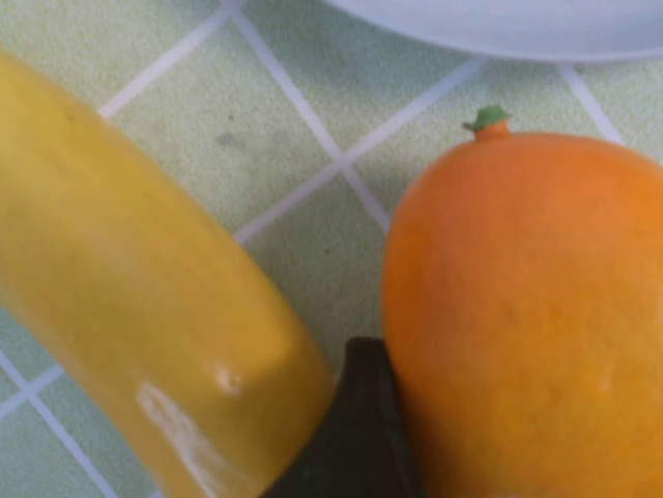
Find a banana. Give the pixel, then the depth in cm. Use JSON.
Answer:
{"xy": [136, 323], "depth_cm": 10.2}

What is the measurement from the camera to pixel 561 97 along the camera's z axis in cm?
13.2

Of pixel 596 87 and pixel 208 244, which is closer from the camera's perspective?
pixel 208 244

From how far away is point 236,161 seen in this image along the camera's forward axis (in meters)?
0.141

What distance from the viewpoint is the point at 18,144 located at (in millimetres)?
105

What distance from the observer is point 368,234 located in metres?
0.140

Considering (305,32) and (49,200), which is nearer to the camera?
(49,200)

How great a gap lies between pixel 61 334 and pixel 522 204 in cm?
7.9

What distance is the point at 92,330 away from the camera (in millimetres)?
104

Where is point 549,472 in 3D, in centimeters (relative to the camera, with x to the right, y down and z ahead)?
(2.9, 2.8, 8.2)

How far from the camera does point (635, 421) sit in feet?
0.256

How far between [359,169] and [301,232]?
0.063 feet

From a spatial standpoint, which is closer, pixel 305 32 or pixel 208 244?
pixel 208 244

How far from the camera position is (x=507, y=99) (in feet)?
0.436

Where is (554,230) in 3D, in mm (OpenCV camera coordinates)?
(30, -4, 83)

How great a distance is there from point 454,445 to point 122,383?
0.054 metres

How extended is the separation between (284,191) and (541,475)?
0.082 m

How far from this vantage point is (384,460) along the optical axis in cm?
7.3
